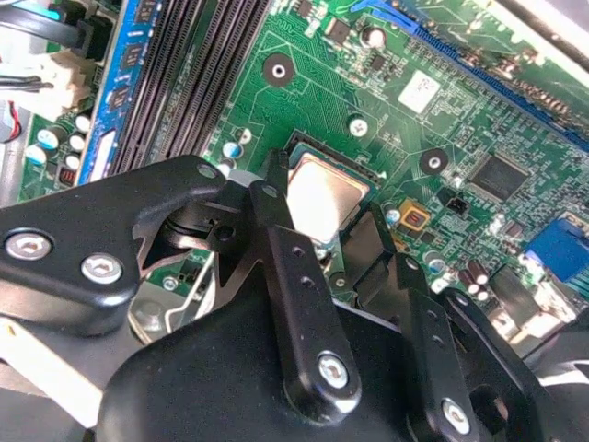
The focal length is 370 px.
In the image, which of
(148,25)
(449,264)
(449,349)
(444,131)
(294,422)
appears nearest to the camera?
(294,422)

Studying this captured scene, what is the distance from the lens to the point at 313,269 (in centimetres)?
8.7

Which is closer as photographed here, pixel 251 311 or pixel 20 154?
pixel 251 311

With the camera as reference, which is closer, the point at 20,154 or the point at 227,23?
the point at 227,23

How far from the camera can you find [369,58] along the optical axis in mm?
135

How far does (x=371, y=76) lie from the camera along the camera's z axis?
13.8 cm

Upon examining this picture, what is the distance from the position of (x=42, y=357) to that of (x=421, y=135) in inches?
5.58

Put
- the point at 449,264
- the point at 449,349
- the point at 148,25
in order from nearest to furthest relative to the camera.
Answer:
the point at 449,349 < the point at 148,25 < the point at 449,264

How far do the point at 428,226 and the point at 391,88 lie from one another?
0.218ft

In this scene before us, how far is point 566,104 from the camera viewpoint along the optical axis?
0.10 m

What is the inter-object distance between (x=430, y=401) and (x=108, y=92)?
12.2 centimetres

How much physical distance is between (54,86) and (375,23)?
0.367ft

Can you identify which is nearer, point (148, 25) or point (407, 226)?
point (148, 25)

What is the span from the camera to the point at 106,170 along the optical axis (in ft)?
0.48

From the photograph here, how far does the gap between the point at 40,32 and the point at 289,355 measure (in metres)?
0.11

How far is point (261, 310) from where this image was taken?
0.08 m

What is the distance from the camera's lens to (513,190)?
0.518ft

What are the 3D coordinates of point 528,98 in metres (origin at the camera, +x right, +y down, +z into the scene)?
(0.081, -0.041, 0.123)

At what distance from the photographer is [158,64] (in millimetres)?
132

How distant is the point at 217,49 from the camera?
0.13 metres

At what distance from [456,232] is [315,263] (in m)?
0.11

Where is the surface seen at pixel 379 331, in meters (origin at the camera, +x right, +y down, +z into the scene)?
(0.022, 0.028, 0.091)

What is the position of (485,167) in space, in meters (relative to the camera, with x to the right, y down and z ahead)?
(0.081, -0.022, 0.154)
